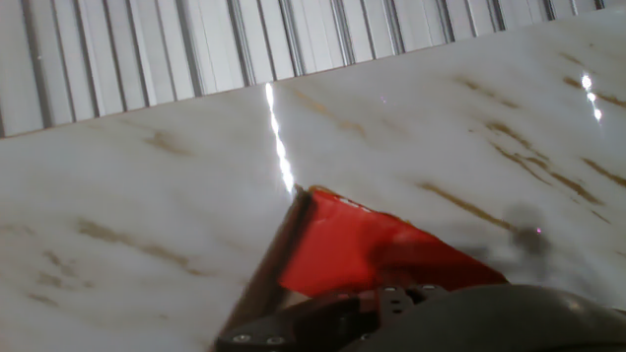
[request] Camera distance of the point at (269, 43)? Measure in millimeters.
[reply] Maybe 399 mm.
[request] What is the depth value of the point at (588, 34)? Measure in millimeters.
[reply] I'd say 391 mm.
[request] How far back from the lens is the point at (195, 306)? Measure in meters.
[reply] I'd estimate 0.39 m.
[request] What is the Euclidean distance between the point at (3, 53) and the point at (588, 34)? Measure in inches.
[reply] Straight line: 20 in.
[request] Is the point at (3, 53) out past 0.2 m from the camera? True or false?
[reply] True
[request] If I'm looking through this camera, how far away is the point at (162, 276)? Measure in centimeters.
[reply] 39 cm or so.
